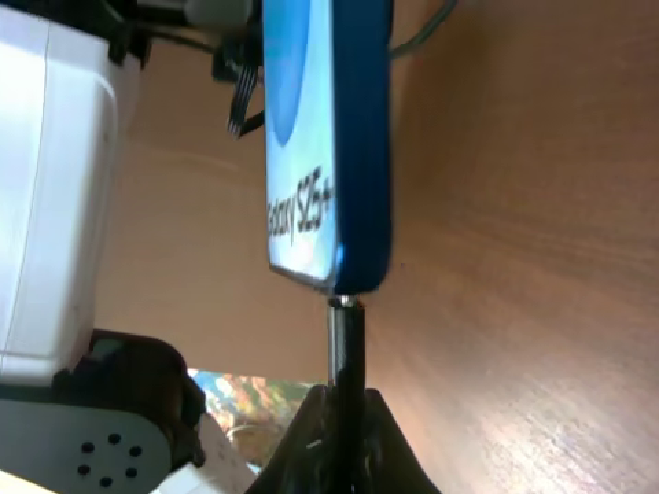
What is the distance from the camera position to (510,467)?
0.387 metres

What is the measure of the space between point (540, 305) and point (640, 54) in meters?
0.218

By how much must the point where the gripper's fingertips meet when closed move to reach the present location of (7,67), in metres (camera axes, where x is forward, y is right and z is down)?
(0.113, -0.151, -0.116)

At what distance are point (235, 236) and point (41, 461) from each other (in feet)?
1.998

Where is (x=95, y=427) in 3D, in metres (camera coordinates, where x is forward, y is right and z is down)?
(0.239, -0.123, 0.095)

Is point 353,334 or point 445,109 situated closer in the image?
point 353,334

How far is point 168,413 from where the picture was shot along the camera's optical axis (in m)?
0.271

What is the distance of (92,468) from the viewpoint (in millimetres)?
245

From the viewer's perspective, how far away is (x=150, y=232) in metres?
0.808

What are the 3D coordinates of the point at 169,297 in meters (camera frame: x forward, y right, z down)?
(0.831, -0.292, 0.092)

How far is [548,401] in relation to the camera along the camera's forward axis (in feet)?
1.176

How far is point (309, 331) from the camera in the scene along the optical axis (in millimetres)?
890

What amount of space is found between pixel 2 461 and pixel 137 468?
6.5cm

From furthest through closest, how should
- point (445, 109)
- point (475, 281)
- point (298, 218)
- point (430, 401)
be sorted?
point (445, 109)
point (430, 401)
point (475, 281)
point (298, 218)

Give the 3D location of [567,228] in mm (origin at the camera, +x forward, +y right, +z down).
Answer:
(373, 206, -16)

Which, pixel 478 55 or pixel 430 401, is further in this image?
pixel 478 55

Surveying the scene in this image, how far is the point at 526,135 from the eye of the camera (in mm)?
451

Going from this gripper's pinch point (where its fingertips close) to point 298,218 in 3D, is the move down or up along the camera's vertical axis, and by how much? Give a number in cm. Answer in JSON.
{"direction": "up", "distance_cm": 3.9}

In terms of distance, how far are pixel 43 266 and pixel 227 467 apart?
0.180m

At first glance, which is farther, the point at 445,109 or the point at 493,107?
the point at 445,109

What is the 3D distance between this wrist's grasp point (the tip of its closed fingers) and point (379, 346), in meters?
0.643

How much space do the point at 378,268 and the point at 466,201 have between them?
1.704 ft

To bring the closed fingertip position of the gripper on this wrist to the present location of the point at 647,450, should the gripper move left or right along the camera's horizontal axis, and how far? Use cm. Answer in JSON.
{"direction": "right", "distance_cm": 19.9}

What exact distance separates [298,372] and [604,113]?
0.719 metres

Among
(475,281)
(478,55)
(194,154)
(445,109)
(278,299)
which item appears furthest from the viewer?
(278,299)

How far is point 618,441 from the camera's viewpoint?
0.292m

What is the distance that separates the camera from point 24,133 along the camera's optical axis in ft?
0.708
